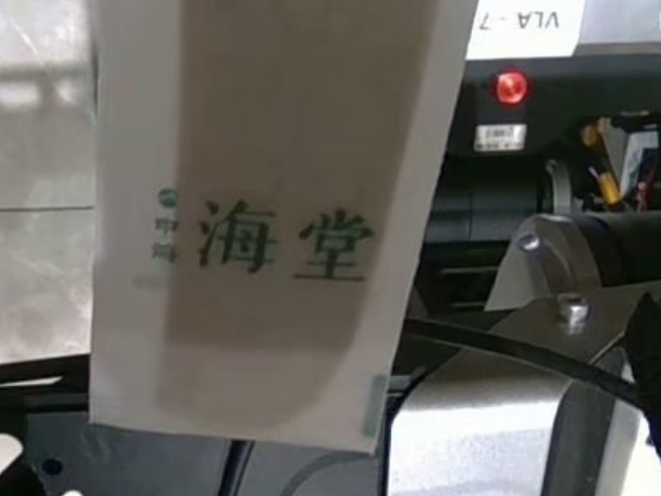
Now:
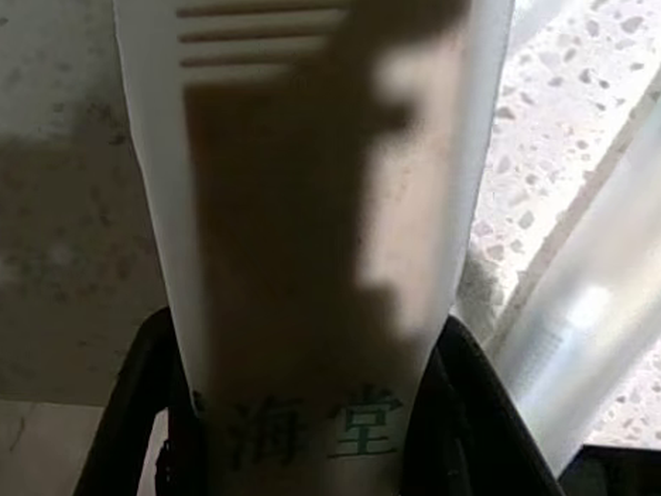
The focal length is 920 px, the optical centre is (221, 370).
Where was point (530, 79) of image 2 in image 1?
out of view
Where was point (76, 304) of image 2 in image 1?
out of view
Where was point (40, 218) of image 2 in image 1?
out of view
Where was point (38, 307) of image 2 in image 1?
out of view
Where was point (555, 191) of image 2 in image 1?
out of view
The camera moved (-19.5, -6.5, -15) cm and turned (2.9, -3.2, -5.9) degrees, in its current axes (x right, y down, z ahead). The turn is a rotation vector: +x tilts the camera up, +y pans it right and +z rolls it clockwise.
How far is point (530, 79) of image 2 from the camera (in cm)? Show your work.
Match in image 1: out of view, so can't triangulate
Depth ≈ 20.2 cm
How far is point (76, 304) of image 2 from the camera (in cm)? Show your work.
Match in image 1: out of view, so can't triangulate
Depth ≈ 23.8 cm
